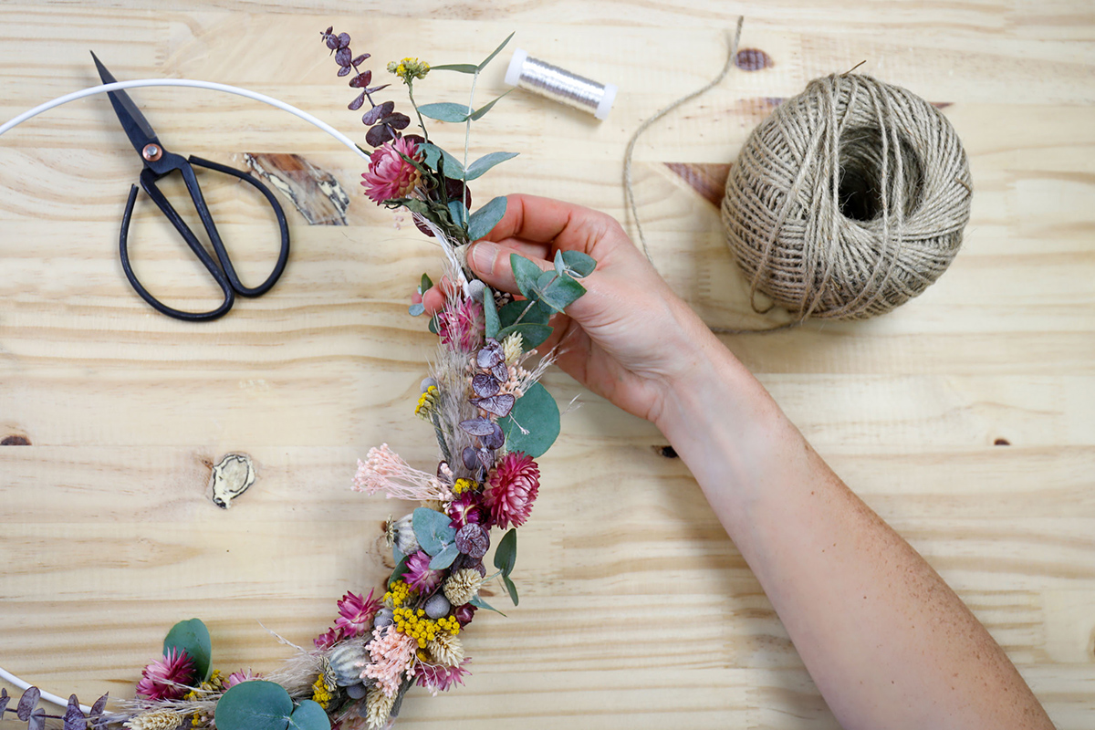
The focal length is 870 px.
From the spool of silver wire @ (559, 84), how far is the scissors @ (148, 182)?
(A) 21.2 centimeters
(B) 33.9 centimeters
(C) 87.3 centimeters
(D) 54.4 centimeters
A
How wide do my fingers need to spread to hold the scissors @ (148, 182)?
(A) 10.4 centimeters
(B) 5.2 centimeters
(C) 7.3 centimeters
C
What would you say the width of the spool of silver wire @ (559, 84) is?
1.6 centimeters
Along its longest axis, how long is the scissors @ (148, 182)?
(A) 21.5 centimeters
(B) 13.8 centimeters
B
